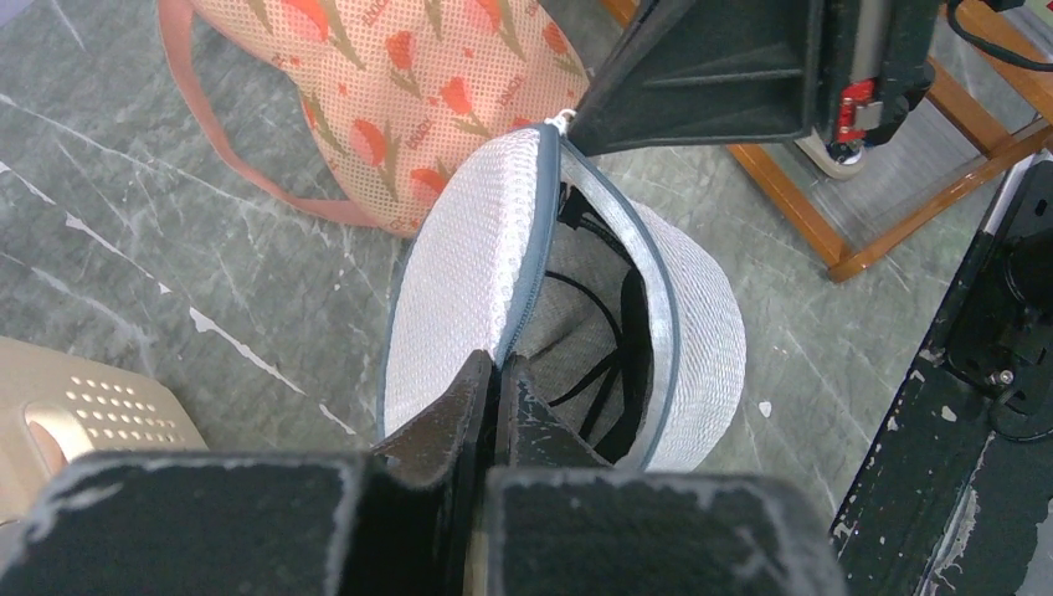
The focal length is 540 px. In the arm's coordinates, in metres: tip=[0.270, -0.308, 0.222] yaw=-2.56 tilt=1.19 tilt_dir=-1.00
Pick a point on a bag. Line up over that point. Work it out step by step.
Bag: pixel (422, 75)
Spot straight below the gripper: (502, 423)
Error right in the picture ≈ -0.056 m
Error up in the picture ≈ 0.203 m
Picture right, in the arm's axes = (cos(yaw), sin(yaw)) = (cos(-2.56), sin(-2.56)) = (-0.836, -0.549)
Picture up, in the arm's axes = (-sin(yaw), cos(yaw)) = (0.549, -0.836)
Move = error right × picture right + error up × picture up = -0.056 × (-0.836, -0.549) + 0.203 × (0.549, -0.836) = (0.158, -0.139) m
Target = tip + move = (0.270, -0.308) + (0.158, -0.139) = (0.428, -0.447) m
Length of the move = √(0.158² + (-0.139)²) = 0.210 m
Lined up before moving (within 0.02 m)? 0.210 ≥ 0.02, so no
